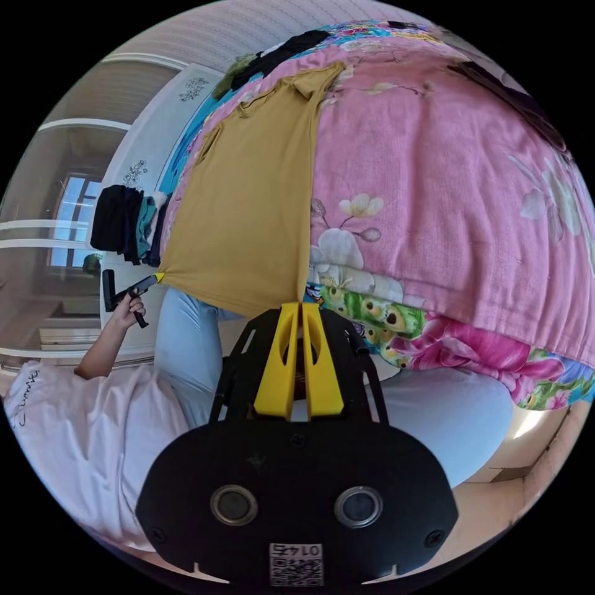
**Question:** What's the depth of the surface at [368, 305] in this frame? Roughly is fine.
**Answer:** 19 centimeters

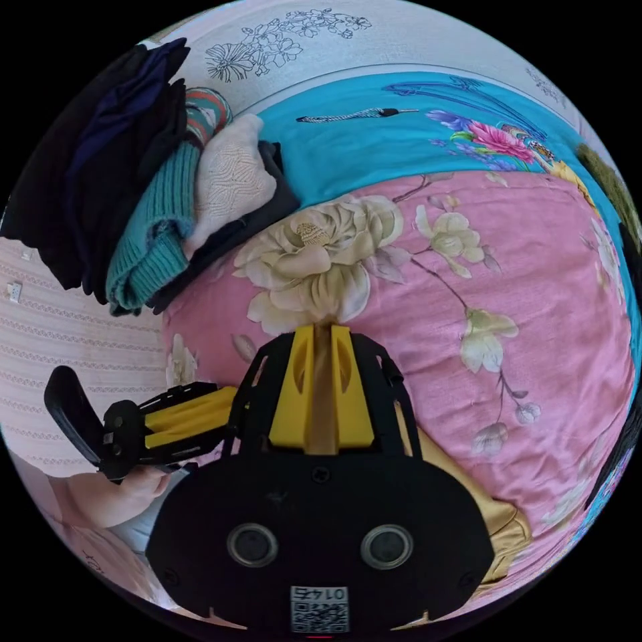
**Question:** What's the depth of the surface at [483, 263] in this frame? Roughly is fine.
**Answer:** 14 centimeters

